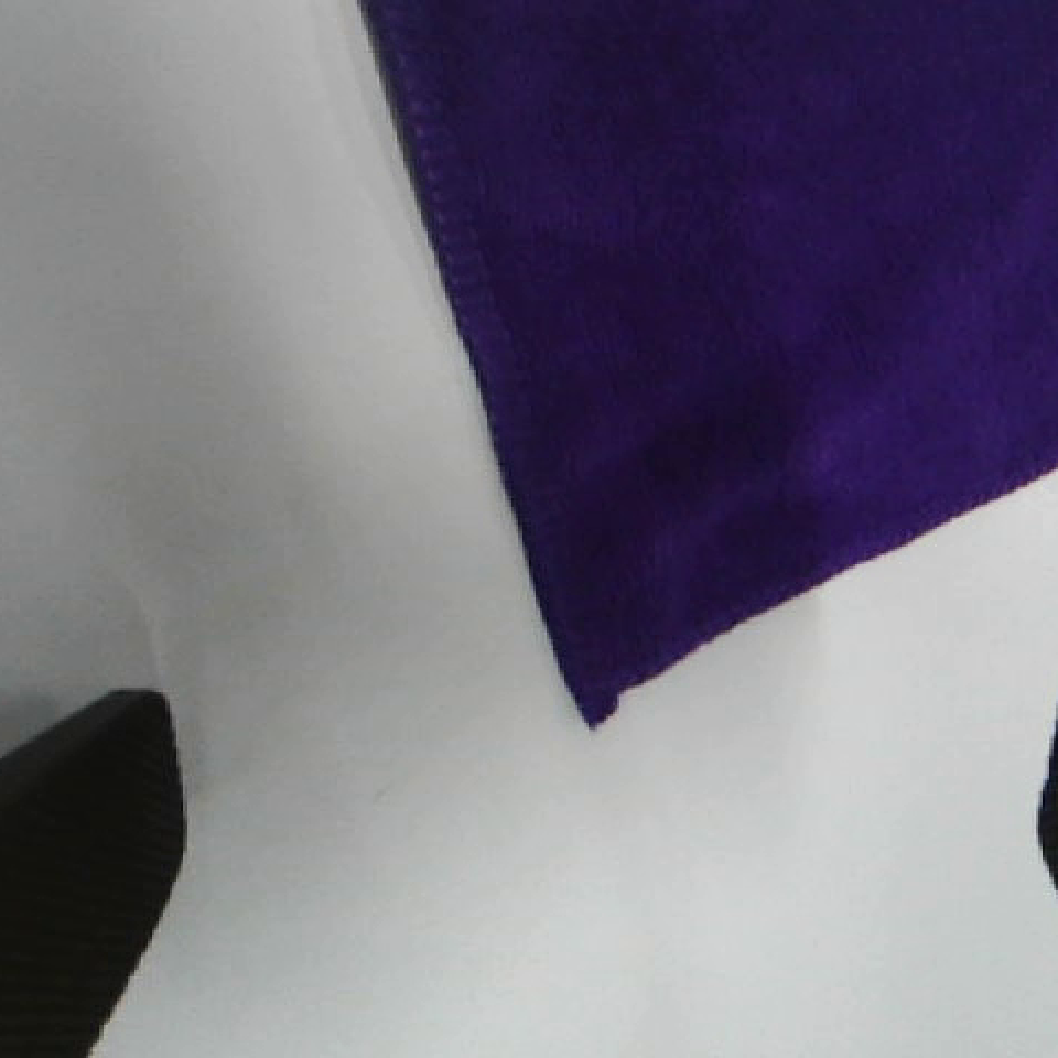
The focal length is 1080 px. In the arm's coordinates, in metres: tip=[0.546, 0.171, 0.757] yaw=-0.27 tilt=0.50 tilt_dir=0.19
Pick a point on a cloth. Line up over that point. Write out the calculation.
Cloth: at (807, 274)
Spot straight below the gripper: (504, 676)
Offset right in the image ~ 0.051 m
Offset up in the image ~ 0.057 m
Image right, in the arm's axes = (cos(yaw), sin(yaw)) = (cos(-0.27), sin(-0.27)) = (0.964, -0.267)
Image up, in the arm's axes = (-sin(yaw), cos(yaw)) = (0.267, 0.964)
Move = offset right * image right + offset up * image up = 0.051 * (0.964, -0.267) + 0.057 * (0.267, 0.964) = (0.064, 0.041) m
New position = tip + move = (0.546, 0.171) + (0.064, 0.041) = (0.610, 0.212) m
Length of the move = sqrt(0.064**2 + 0.041**2) = 0.076 m
Lined up already (within 0.02 m)? 0.076 >= 0.02, so no
